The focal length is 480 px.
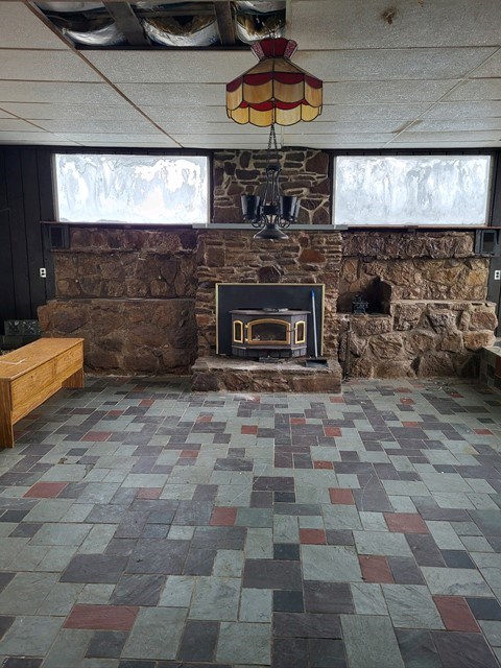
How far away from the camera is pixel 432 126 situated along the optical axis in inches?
165

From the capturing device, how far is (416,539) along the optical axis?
2539mm

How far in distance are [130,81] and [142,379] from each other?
11.1 feet

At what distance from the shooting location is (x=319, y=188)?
17.7 feet

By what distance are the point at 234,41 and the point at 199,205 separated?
10.7 feet

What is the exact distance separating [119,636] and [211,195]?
4.59 metres

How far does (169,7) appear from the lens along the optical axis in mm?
2117

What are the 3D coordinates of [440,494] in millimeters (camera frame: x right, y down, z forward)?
(1179, 992, 2994)

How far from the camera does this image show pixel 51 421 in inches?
166

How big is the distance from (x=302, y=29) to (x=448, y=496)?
2.69 metres

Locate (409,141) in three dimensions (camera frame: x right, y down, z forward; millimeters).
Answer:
(1599, -1935, 4859)

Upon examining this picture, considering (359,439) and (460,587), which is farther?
(359,439)

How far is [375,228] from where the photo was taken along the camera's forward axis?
549cm

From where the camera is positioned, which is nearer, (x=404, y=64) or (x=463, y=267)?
(x=404, y=64)

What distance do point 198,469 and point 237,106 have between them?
7.49 feet

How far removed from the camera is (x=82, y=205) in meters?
5.61

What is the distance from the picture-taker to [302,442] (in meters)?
3.80

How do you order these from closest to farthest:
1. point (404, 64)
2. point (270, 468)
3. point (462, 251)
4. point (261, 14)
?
1. point (261, 14)
2. point (404, 64)
3. point (270, 468)
4. point (462, 251)

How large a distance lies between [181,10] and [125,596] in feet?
8.52

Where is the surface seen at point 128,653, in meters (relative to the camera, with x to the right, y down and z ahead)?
(-0.46, 1.21, 1.83)

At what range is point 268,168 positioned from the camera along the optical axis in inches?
140

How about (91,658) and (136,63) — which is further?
(136,63)

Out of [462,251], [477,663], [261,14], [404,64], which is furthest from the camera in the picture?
[462,251]
